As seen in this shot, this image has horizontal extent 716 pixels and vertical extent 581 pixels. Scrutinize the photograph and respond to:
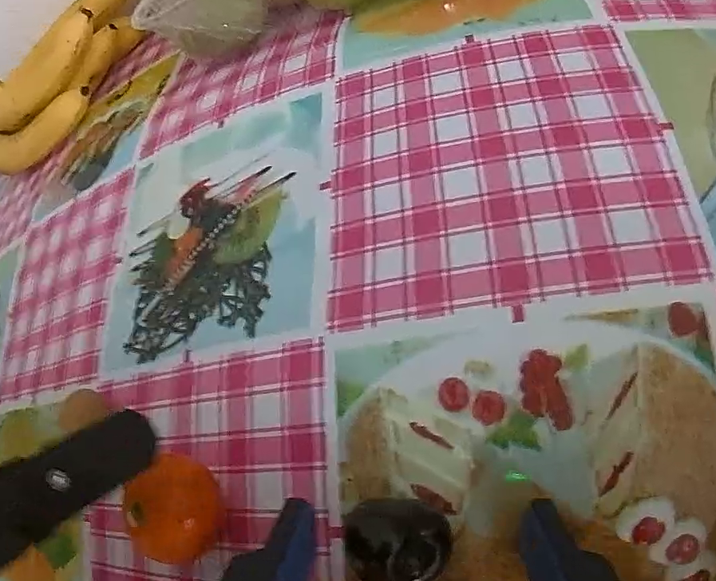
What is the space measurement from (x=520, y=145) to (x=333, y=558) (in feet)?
0.494

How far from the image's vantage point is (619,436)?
0.370 feet

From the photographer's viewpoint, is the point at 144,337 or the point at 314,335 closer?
the point at 314,335

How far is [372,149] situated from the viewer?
0.187 m

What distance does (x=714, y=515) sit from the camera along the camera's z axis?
9.3 cm

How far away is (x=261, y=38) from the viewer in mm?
258

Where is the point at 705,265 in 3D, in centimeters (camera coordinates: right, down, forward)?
(10.2, -1.2, 12.0)

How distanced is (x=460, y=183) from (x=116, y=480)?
0.141 metres

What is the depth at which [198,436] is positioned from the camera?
16.8 centimetres

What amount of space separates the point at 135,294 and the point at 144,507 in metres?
0.113

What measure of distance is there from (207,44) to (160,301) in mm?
157

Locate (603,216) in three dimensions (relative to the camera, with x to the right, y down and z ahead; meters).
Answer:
(0.076, -0.026, 0.140)

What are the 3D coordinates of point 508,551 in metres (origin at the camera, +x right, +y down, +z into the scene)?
(0.040, 0.069, 0.113)

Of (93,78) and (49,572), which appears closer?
(49,572)

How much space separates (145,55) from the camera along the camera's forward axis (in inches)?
13.63

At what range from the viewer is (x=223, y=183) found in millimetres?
217

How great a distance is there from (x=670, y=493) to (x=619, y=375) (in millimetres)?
36

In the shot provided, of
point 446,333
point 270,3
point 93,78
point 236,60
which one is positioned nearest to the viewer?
point 446,333

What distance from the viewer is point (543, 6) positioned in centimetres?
18.8

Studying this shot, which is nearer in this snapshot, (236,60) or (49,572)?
(49,572)

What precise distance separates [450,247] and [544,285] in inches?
1.32

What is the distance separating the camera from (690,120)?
14.1cm

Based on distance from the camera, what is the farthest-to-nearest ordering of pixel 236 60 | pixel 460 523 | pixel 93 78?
pixel 93 78 → pixel 236 60 → pixel 460 523
